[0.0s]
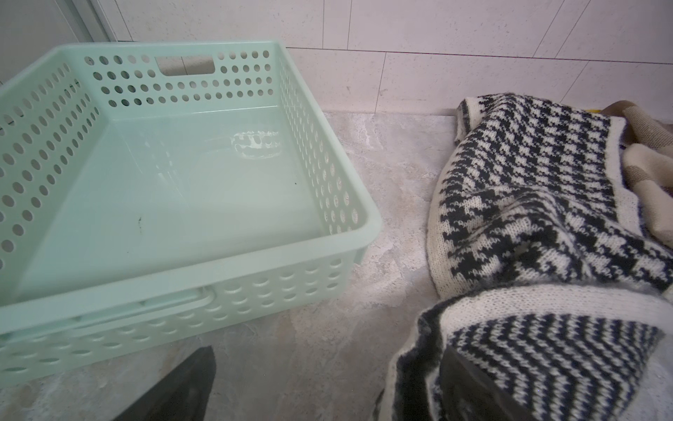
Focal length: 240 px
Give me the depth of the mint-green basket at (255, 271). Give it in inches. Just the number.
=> 4.6
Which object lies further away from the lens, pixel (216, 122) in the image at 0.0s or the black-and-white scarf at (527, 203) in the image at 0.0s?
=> pixel (216, 122) in the image at 0.0s
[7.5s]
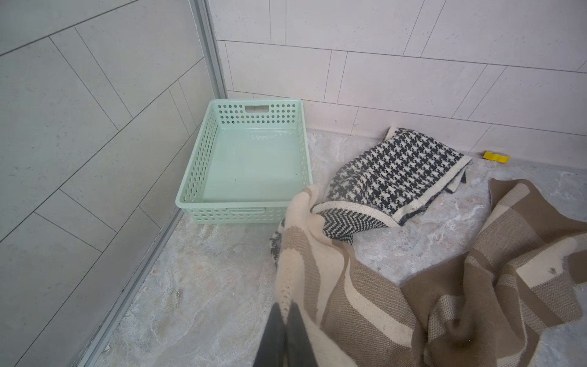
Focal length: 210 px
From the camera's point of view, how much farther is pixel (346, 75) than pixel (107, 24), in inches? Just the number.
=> 7.9
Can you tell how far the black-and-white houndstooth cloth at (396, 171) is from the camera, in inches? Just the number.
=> 19.4
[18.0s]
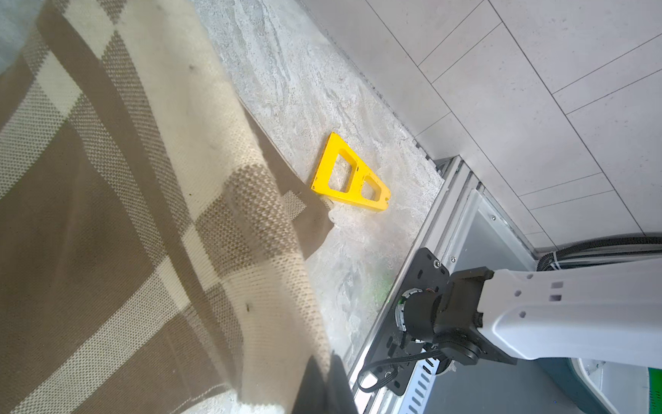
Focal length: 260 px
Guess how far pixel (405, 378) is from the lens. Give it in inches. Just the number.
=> 13.9
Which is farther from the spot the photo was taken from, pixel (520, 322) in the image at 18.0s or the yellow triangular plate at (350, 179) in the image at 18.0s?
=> yellow triangular plate at (350, 179) in the image at 18.0s
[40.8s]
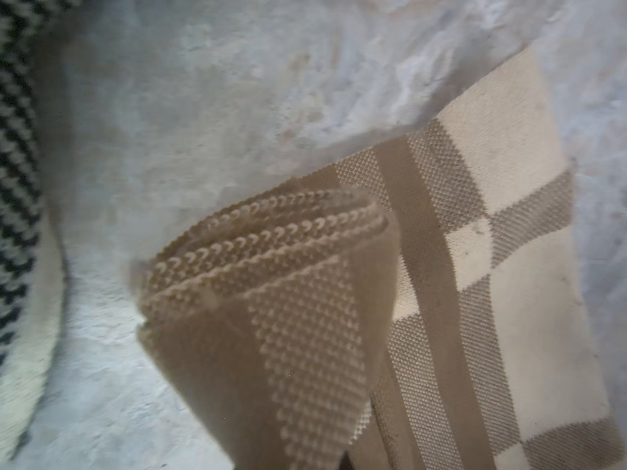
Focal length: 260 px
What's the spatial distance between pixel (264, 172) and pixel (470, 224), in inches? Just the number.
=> 4.7
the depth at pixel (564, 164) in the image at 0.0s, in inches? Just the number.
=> 10.5
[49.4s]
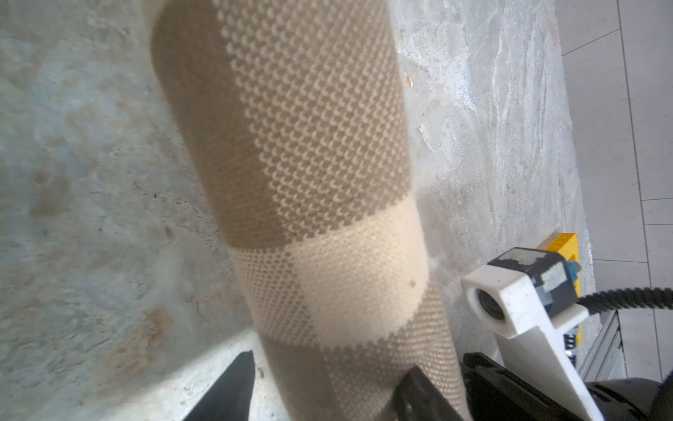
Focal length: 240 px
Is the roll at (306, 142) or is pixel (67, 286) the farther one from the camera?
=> pixel (67, 286)
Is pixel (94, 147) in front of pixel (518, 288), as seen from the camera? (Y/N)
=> Y
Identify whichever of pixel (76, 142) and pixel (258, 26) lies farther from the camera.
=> pixel (76, 142)
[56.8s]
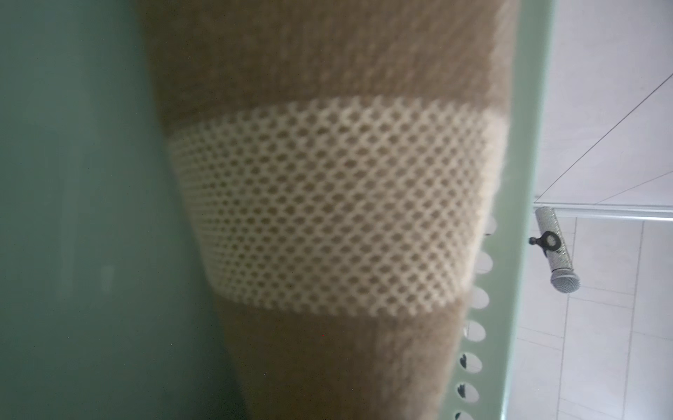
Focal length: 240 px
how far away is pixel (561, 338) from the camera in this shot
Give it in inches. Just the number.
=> 29.3
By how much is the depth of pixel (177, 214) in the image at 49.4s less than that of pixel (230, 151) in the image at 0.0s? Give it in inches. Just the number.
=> 7.0
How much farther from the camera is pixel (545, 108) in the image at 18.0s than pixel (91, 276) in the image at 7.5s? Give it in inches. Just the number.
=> 2.8
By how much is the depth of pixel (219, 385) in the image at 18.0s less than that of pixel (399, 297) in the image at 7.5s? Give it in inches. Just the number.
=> 3.4
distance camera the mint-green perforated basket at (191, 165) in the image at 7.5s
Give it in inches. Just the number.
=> 16.3
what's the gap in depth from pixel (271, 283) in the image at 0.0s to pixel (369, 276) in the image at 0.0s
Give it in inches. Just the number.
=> 2.3
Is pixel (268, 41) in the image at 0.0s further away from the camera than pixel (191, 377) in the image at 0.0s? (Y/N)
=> Y
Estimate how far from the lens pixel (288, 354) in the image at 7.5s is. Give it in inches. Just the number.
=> 2.7
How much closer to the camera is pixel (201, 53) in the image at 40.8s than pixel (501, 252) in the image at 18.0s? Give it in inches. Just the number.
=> 16.1
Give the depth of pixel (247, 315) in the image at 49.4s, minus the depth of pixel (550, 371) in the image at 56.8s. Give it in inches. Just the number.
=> -25.2
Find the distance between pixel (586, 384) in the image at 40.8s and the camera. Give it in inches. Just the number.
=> 7.6
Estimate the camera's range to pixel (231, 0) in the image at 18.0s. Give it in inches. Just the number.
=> 14.2
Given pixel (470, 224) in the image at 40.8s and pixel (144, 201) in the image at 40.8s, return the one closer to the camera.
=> pixel (144, 201) in the image at 40.8s
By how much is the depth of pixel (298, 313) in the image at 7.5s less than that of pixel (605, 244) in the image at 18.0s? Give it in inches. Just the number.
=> 16.1
